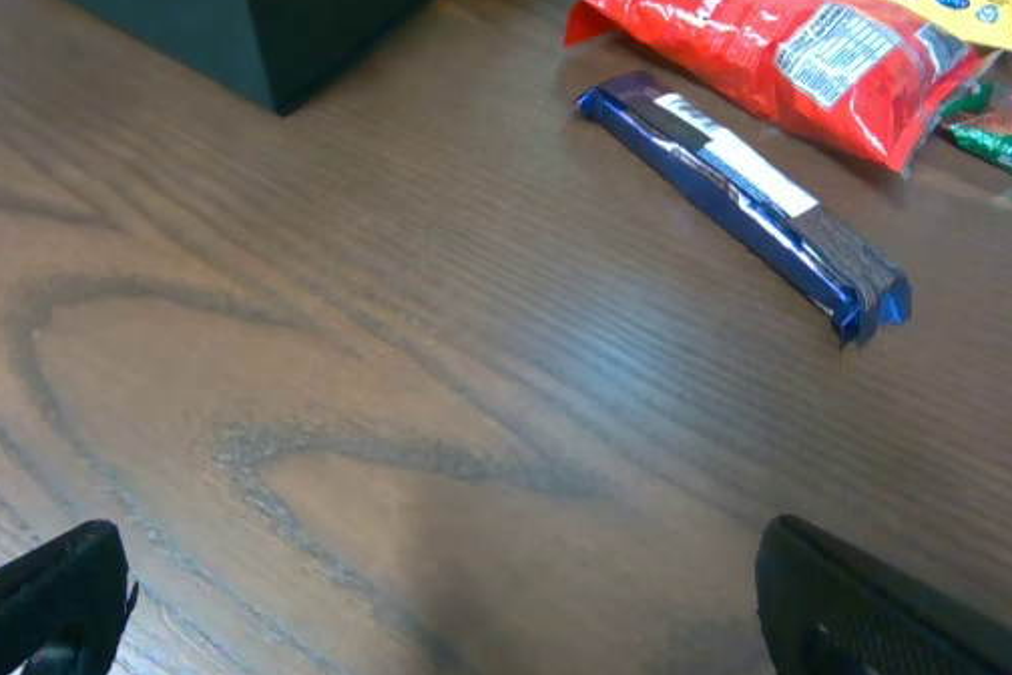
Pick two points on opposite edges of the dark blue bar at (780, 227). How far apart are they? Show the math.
True size ≈ 13.6 cm
Endpoints: (613, 79), (890, 324)
Size in pixels = √((890 - 613)² + (324 - 79)²) = 370 px
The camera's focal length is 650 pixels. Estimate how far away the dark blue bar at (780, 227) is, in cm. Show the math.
Distance from the camera = focal length × true size / size in pixels = 650 × 13.6 / 370 = 23.9 cm
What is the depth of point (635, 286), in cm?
23.1
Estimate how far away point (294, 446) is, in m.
0.20
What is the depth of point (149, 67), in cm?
28.8
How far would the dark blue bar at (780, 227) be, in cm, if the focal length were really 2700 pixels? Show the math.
Distance from the camera = focal length × true size / size in pixels = 2700 × 13.6 / 370 = 99.2 cm
